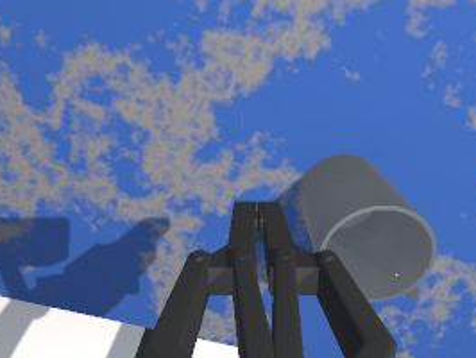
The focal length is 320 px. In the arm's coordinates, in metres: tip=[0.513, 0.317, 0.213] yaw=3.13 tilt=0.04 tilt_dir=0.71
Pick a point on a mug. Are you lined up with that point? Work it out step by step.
Mug: at (371, 238)
Spot straight below the gripper: (254, 137)
Offset right in the picture ≈ 0.099 m
Offset up in the picture ≈ -0.078 m
Picture right, in the arm's axes = (cos(yaw), sin(yaw)) = (cos(3.13), sin(3.13)) = (-1.000, 0.012)
Picture up, in the arm's axes = (-sin(yaw), cos(yaw)) = (-0.012, -1.000)
Move = offset right · picture right + offset up · picture up = 0.099 · (-1.000, 0.012) + (-0.078) · (-0.012, -1.000) = (-0.098, 0.079) m
Goal = tip + move = (0.513, 0.317) + (-0.098, 0.079) = (0.415, 0.396) m
Length of the move = √((-0.098)² + 0.079²) = 0.126 m
Lined up (within 0.02 m)? 0.126 ≥ 0.02, so no
